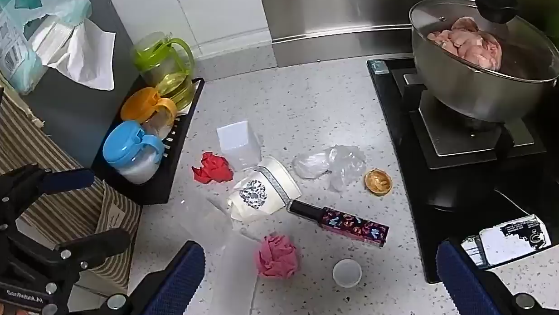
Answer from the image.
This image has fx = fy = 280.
Input: For a two-finger grasp, how wide is the small white cap? I need it in inches.
Output: 1.3 inches
Input: Range to the small white cap? I need it in inches.
Output: 11.8 inches
